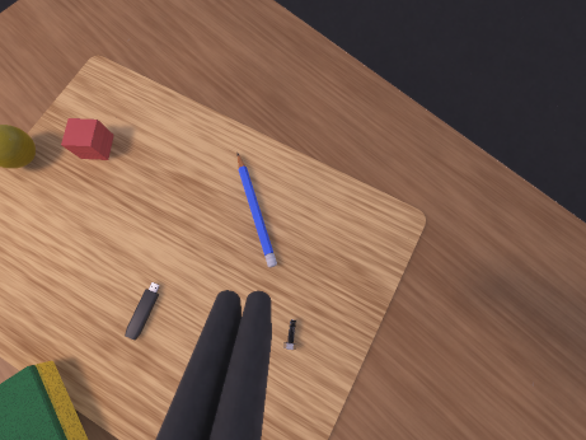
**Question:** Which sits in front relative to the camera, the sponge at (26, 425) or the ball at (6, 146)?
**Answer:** the sponge

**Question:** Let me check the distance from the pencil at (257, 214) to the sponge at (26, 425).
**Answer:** 23.1 centimeters

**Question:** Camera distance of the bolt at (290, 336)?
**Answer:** 25.1 centimeters

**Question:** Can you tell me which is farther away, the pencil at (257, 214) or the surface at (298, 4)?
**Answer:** the surface at (298, 4)

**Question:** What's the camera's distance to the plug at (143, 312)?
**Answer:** 25.6 centimeters

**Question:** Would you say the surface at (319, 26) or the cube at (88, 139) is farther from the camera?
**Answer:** the surface at (319, 26)

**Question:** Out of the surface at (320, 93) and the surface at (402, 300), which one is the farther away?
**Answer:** the surface at (320, 93)

